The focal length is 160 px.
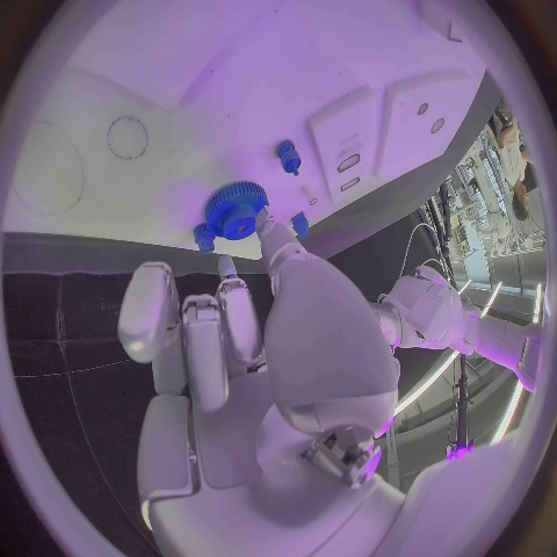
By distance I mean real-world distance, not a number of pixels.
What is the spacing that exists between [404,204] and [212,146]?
1.559 feet

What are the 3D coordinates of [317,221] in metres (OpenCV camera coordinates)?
(0.073, -0.078, 0.253)

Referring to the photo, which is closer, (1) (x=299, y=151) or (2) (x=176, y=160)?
(2) (x=176, y=160)

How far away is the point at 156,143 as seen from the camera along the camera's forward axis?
6.0 cm

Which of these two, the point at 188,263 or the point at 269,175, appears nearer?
the point at 269,175

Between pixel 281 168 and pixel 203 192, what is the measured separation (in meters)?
0.067

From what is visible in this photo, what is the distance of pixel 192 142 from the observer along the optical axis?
0.236ft

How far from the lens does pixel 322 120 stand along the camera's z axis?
8.2 centimetres

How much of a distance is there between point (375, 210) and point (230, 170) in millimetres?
328

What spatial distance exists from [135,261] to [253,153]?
174mm

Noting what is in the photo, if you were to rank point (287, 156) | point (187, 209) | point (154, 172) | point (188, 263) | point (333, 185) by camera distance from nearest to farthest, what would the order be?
point (154, 172), point (287, 156), point (187, 209), point (333, 185), point (188, 263)

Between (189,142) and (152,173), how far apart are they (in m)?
0.031

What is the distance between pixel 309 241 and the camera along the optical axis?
1.126 ft

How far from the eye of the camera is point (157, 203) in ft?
0.318

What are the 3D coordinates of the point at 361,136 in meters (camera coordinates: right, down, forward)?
(0.073, -0.095, 0.099)

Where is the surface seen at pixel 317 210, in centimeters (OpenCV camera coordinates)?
(6.3, -7.9, 21.6)

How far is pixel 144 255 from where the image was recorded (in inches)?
5.81

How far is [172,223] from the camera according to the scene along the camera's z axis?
0.412 feet

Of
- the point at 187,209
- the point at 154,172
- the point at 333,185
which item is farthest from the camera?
the point at 333,185

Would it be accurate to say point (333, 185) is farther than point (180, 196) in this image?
Yes

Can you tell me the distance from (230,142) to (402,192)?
340mm

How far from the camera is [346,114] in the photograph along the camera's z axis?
7.8 centimetres

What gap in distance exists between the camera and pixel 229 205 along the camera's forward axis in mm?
123
